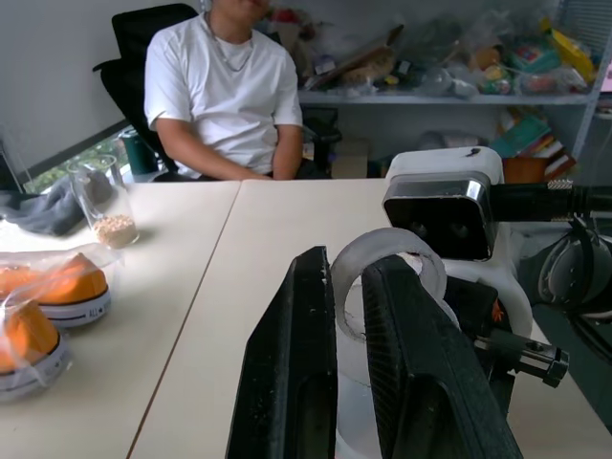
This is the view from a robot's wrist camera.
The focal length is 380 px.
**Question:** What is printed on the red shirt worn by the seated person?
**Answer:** The seated person's shirt is white rather than red, and no print is visible on it.

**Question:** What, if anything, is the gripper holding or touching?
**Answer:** The gripper appears to be holding a whitish, translucent ring between its black fingers.

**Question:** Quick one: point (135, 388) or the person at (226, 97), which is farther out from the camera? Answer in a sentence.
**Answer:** Of the person at (226, 97) and point (135, 388), the one farther from the camera is the person at (226, 97).

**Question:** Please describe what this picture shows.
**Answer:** The picture shows black gripper fingers and a whitish ring above a pale table, with orange items in clear plastic and a glass container on the left, robotic equipment on the right, and a seated person in front of cluttered shelves.

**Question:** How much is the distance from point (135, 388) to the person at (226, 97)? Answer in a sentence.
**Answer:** Point (135, 388) and the person at (226, 97) sit about 77.8 centimeters from each other.

